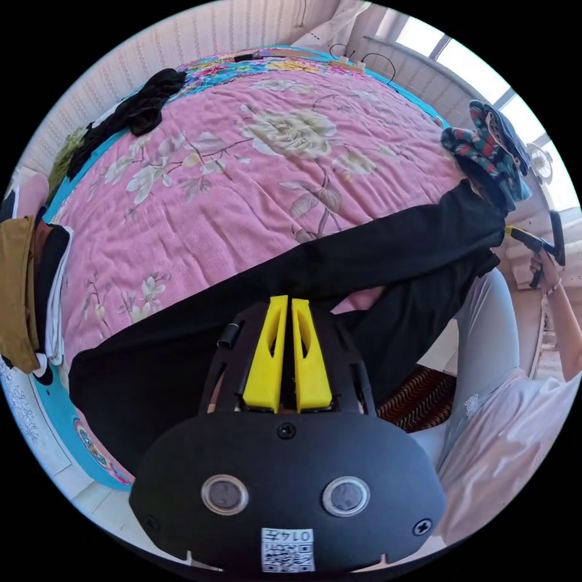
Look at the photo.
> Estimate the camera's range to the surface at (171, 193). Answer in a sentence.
The estimated depth of the surface at (171, 193) from the camera is 192 millimetres.
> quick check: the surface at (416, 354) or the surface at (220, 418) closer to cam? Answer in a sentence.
For the surface at (416, 354) versus the surface at (220, 418), closer to the camera is the surface at (220, 418).
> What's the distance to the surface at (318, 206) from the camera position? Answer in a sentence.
The surface at (318, 206) lies at roughly 212 millimetres from the camera.
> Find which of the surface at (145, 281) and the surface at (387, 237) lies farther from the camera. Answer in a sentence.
Comparing the surface at (387, 237) and the surface at (145, 281), the more distant object is the surface at (387, 237).
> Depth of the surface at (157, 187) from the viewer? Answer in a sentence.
Measured from the camera, the surface at (157, 187) is 189 millimetres away.
